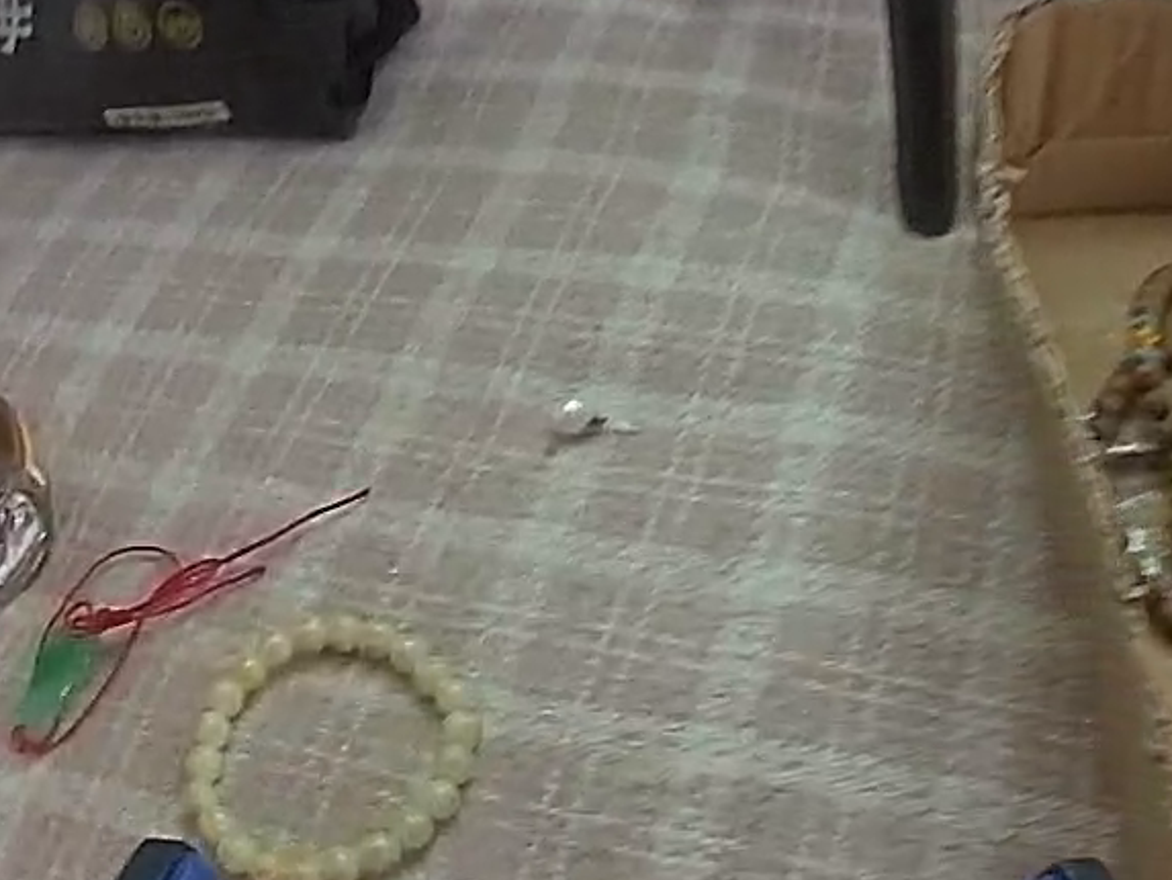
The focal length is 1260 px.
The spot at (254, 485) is 0 millimeters above the table.
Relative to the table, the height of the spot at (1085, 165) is 18 millimeters.
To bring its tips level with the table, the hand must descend 90 millimeters.
